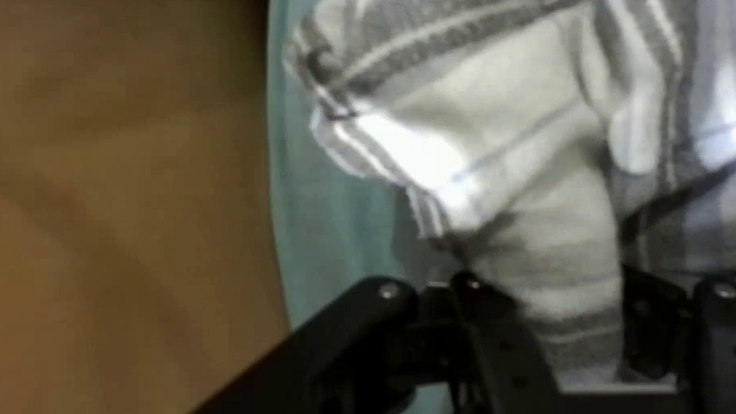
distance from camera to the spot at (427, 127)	12.6cm
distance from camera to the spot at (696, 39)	12.2cm
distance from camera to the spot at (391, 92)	12.8cm
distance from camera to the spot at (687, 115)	12.7cm
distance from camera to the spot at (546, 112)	12.5cm
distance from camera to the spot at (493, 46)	12.3cm
